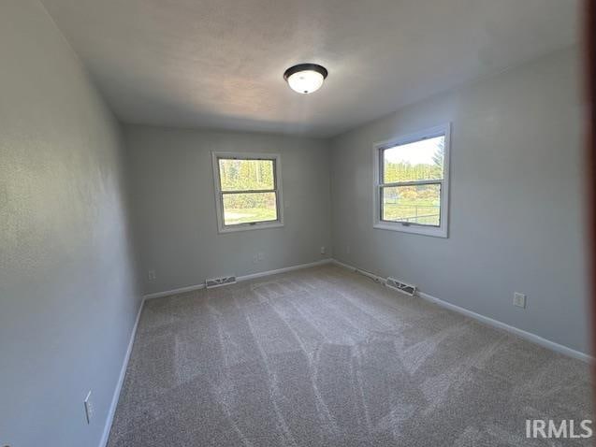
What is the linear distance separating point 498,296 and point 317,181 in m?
2.98

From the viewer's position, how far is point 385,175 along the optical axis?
354 cm

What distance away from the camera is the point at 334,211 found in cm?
454

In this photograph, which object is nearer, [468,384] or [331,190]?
[468,384]

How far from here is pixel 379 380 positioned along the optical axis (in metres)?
1.77

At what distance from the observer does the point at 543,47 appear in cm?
180

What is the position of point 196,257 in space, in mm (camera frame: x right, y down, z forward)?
(-1486, 499, 3614)

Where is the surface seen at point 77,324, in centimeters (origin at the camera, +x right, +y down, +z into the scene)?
(-112, 51, 125)

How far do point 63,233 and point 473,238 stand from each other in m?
3.17

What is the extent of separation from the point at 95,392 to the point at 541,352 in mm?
3154

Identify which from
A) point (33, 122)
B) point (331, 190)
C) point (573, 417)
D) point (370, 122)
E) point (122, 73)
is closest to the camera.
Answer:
point (33, 122)

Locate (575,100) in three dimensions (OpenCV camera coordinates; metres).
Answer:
(2.01, -0.89, 1.78)

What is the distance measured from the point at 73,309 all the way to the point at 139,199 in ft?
7.66

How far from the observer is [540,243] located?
2037 mm

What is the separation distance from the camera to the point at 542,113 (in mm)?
1944

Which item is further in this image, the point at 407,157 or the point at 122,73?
the point at 407,157

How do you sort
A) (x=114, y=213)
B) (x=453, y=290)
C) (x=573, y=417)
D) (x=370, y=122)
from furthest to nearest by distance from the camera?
(x=370, y=122) > (x=453, y=290) > (x=114, y=213) > (x=573, y=417)

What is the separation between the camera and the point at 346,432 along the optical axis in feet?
4.60

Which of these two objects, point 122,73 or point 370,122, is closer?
point 122,73

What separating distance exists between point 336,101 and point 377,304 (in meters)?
2.36

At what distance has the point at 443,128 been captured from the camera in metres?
2.62

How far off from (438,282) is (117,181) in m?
3.64

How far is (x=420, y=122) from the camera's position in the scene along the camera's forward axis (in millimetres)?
2830
